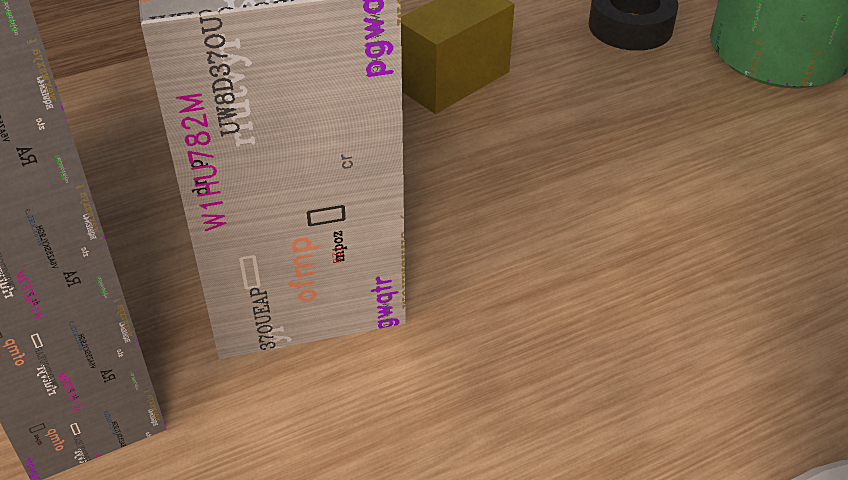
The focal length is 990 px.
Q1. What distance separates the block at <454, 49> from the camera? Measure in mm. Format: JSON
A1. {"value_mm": 556}

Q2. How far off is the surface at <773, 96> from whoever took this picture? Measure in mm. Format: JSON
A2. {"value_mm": 590}

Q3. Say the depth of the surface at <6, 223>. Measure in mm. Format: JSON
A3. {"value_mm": 316}

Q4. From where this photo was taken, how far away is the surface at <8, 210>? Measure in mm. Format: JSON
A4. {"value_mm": 313}

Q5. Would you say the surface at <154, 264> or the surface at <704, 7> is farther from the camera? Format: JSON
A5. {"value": "surface at <704, 7>"}

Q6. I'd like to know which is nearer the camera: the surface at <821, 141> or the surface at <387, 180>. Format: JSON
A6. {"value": "surface at <387, 180>"}

